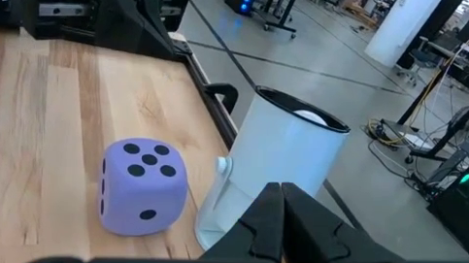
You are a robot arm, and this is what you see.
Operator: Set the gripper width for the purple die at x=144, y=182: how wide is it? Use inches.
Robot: 3.5 in
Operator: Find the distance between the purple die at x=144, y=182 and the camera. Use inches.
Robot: 12.2 in
